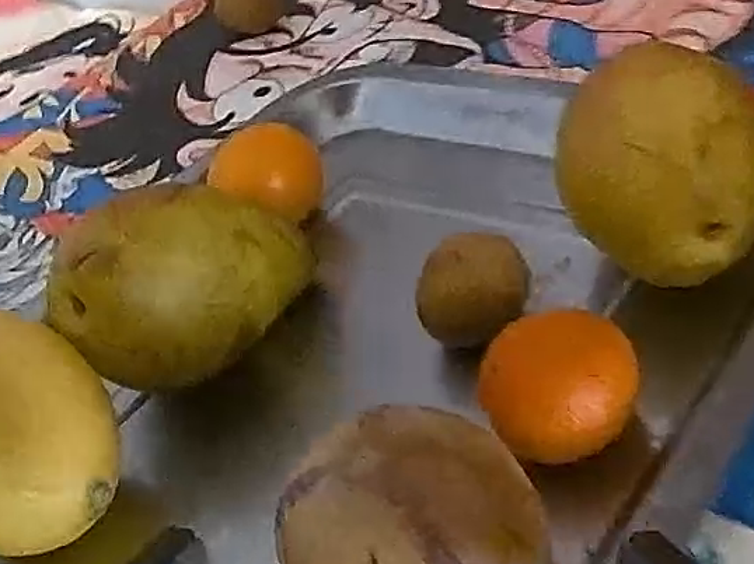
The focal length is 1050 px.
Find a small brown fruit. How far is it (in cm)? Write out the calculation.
Location: (474, 290)
Edges: (423, 329), (516, 246)
Span in the image = √((516 − 423)² + (329 − 246)²) = 125 px
Actual span ≈ 2.9 cm
Depth = focal length × actual span / span in the image = 1050 × 2.9 / 125 = 24.4 cm
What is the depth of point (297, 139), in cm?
30.3
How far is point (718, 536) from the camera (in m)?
0.19
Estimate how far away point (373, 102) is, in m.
0.34
